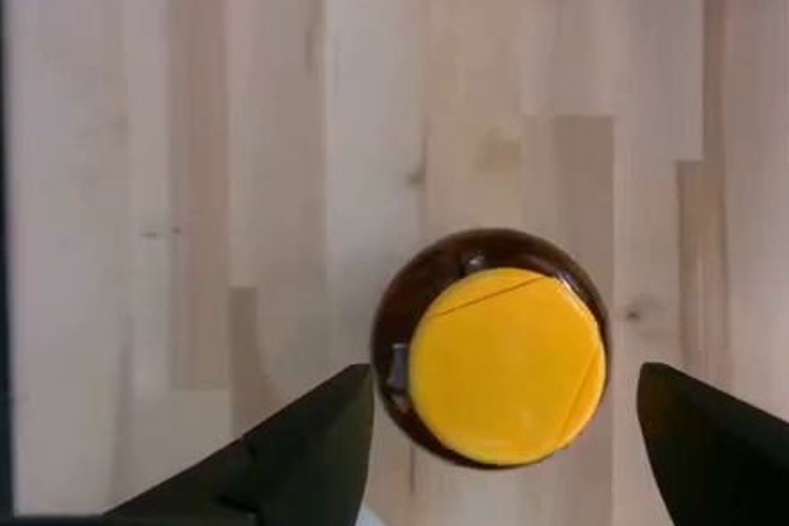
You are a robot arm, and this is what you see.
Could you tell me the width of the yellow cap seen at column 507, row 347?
4.6 cm

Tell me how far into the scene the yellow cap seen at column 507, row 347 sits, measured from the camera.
13.5 cm

